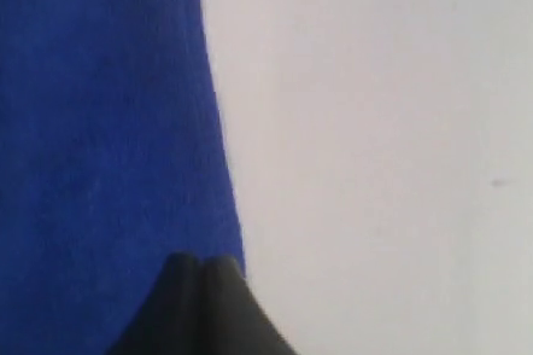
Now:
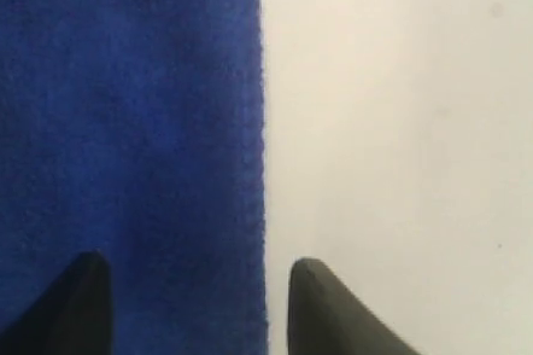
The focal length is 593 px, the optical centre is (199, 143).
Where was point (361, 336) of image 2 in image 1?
on the gripper
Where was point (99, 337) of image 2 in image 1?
on the gripper
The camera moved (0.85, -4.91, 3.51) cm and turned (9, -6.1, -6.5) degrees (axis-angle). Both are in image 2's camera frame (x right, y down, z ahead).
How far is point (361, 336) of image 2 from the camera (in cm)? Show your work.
Match in image 1: it moves with the camera, so can't triangulate
Depth: about 8.6 cm
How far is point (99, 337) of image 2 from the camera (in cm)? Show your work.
Match in image 1: it moves with the camera, so can't triangulate
Depth: about 10.6 cm
